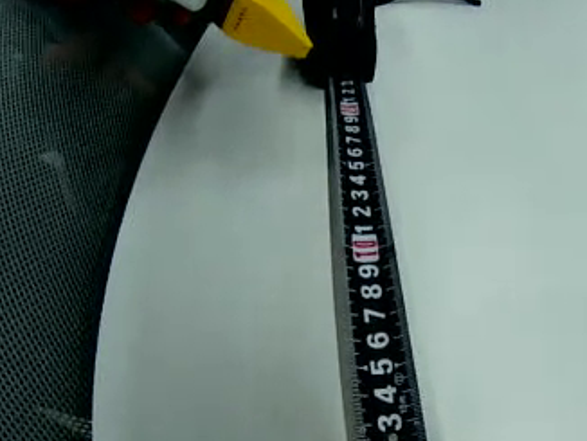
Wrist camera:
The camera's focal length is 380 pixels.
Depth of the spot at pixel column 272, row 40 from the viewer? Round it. That's 7 inches.
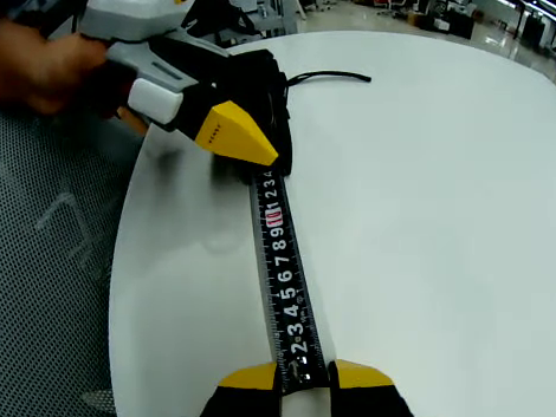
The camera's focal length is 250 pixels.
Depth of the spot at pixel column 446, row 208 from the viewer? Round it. That's 6 inches.
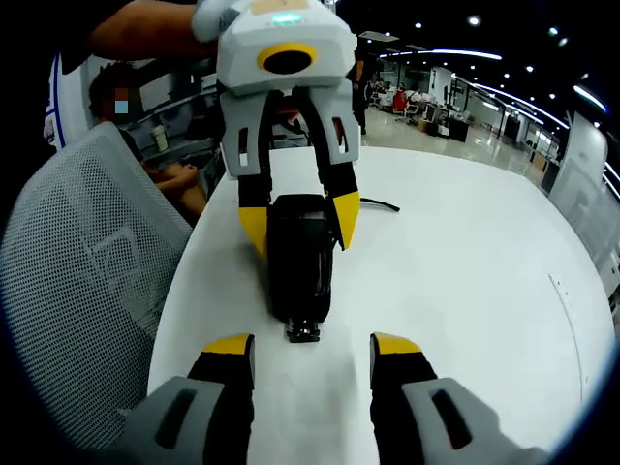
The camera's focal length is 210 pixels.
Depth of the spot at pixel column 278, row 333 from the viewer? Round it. That's 6 inches.
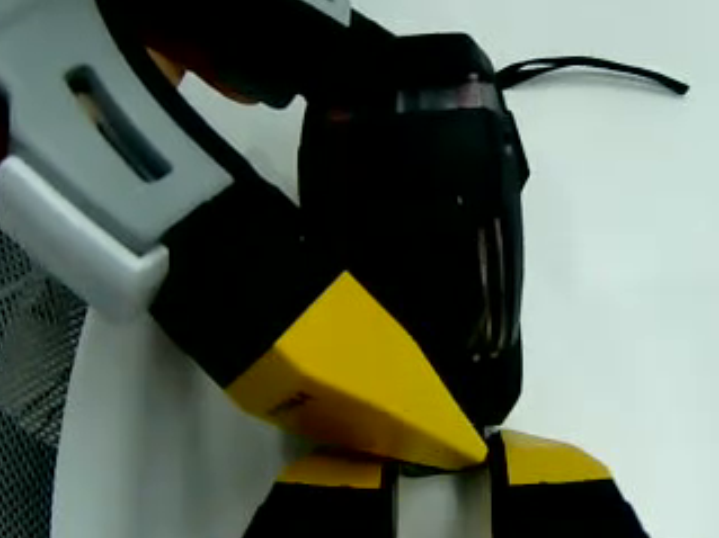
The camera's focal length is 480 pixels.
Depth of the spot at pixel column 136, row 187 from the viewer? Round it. That's 3 inches.
